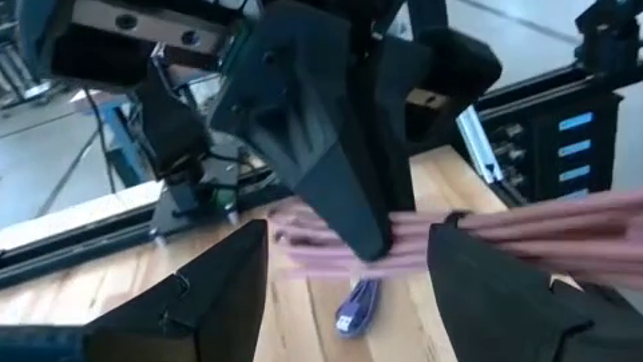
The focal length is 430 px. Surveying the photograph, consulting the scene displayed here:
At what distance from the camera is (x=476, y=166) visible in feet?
1.749

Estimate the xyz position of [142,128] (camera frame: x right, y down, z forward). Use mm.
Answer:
(-217, -63, 515)

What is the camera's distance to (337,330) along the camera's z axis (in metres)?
0.403

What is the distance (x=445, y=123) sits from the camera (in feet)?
0.751

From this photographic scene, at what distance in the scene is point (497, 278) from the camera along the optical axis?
2.99 inches

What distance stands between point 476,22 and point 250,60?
12.306 feet

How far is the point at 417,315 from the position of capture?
15.51 inches

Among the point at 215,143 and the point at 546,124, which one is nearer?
the point at 546,124

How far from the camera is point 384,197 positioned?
138 millimetres

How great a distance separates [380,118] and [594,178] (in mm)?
644

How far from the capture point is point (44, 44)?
12.2 cm

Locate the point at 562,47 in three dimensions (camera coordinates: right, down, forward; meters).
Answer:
(1.458, -0.812, 2.632)

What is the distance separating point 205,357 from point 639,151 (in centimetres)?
230.3

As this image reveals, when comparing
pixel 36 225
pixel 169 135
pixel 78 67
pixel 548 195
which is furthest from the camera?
pixel 36 225

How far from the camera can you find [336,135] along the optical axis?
0.436 feet

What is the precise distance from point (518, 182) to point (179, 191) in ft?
1.608

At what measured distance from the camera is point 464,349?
0.089m

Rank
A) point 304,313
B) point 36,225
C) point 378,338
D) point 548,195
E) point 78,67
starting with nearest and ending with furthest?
point 78,67
point 378,338
point 304,313
point 548,195
point 36,225

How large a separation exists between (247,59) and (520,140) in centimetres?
57.1

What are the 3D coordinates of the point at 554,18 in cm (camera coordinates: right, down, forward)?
(156.8, -110.2, 292.1)

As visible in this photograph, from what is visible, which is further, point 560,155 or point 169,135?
point 560,155

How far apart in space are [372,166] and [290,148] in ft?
0.098

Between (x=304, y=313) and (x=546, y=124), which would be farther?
(x=546, y=124)
